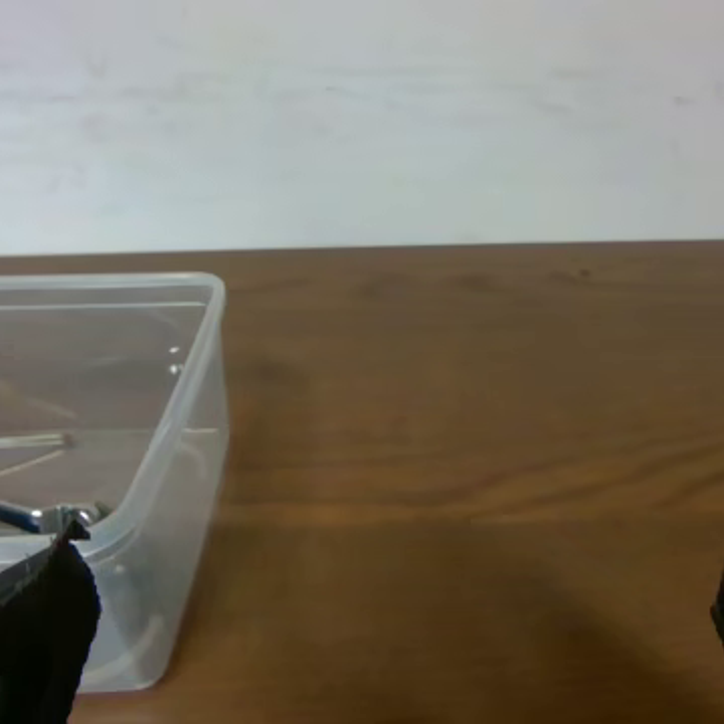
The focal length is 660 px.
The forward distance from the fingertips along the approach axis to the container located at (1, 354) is 24.6 cm.
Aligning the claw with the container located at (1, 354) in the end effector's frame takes 21.8 cm left and 7.2 cm down.
